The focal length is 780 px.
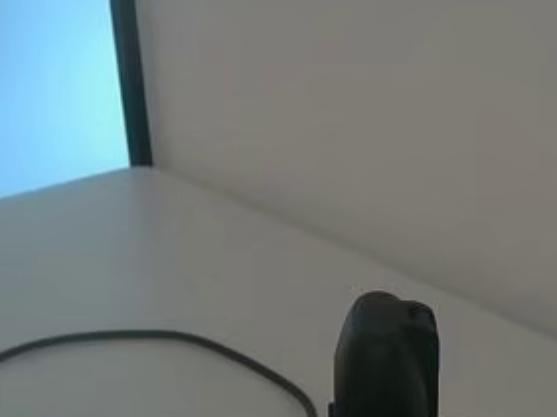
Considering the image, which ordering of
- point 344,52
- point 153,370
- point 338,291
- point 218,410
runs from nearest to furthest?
point 218,410, point 153,370, point 338,291, point 344,52

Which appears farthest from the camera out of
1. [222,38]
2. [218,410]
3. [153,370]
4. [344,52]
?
[222,38]

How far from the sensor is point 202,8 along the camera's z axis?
650 millimetres

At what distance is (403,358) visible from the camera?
0.485 ft

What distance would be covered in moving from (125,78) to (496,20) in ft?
1.374

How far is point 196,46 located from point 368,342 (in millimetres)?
553

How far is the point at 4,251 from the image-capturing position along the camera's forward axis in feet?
1.901

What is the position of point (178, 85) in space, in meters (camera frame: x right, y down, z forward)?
(-0.086, -0.106, 0.710)

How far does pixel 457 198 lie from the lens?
48.1 cm

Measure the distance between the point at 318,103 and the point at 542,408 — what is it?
28.1cm

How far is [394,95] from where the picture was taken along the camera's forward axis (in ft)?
1.651

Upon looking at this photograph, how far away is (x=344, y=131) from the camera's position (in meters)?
0.550

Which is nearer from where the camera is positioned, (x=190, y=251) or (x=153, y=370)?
(x=153, y=370)

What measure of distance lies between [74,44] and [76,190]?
28.9 cm

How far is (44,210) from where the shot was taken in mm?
655

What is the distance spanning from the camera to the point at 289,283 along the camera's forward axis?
0.507 meters

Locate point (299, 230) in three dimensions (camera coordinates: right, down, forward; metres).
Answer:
(0.017, 0.017, 0.594)

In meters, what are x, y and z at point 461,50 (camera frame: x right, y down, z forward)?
(0.106, -0.091, 0.453)

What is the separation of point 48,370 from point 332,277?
0.187 meters

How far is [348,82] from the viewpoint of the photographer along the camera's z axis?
1.753ft

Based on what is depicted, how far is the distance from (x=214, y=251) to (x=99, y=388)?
17.4cm

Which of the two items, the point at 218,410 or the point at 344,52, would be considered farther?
the point at 344,52
